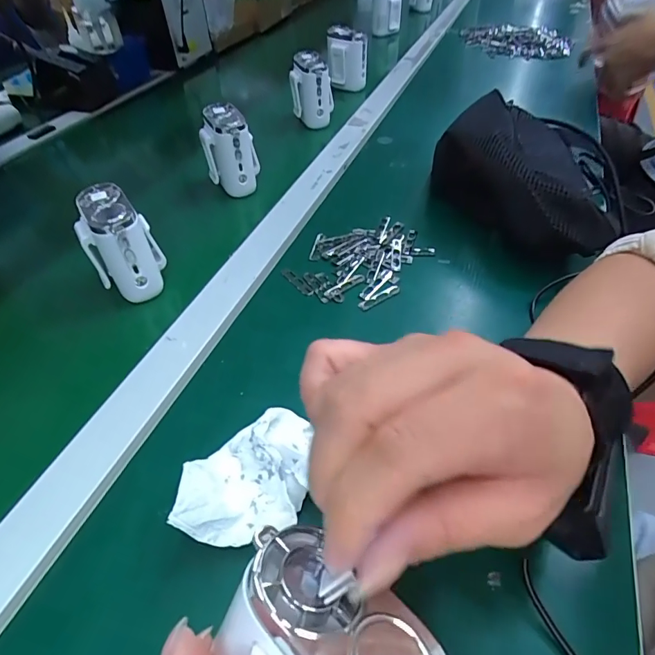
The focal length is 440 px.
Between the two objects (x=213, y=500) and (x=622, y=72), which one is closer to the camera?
(x=213, y=500)

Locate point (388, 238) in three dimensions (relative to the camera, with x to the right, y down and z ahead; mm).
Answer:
(62, -90, 442)

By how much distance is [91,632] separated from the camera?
0.801 ft

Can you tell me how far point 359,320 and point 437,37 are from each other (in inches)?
34.07

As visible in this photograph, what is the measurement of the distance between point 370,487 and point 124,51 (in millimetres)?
907

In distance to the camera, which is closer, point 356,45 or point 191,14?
point 356,45

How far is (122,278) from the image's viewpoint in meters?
0.37

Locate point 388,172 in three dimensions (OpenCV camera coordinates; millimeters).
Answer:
(78, -197, 556)

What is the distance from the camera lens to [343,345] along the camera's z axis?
181 millimetres

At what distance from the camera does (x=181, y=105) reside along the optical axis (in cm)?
86.0

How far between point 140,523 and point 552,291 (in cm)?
35.5

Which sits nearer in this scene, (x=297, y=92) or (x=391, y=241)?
(x=391, y=241)

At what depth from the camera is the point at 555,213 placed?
1.190 feet

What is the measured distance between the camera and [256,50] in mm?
1054

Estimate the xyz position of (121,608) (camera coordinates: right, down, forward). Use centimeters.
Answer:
(-12.0, 16.3, 25.4)

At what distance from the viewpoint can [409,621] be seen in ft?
0.43

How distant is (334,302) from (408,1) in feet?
3.76

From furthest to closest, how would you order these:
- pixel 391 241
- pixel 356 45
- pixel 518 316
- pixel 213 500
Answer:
pixel 356 45, pixel 391 241, pixel 518 316, pixel 213 500

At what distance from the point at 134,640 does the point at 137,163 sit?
0.83 m

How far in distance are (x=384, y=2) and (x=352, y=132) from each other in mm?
507

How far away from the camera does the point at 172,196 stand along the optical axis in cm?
95.8

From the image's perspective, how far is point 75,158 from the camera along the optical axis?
75.5 cm

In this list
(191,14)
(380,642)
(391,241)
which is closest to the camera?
(380,642)
